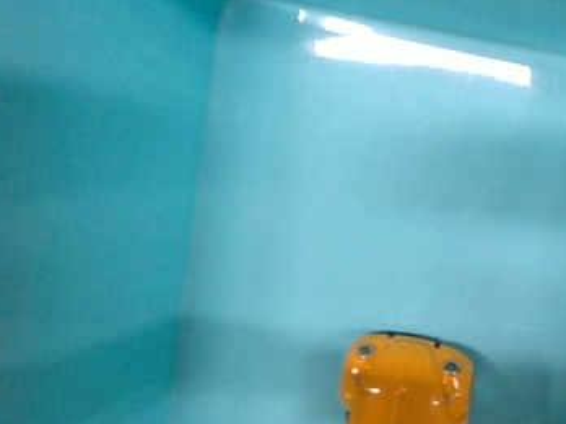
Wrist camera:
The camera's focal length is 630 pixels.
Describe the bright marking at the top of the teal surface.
It is a streak of white glare from reflected light.
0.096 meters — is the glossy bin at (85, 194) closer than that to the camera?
no
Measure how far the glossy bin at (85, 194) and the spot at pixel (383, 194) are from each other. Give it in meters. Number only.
0.100
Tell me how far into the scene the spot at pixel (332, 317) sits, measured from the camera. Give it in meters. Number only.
0.247
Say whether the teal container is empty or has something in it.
Has something in it
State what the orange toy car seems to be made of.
It seems to be made of shiny plastic or painted metal.
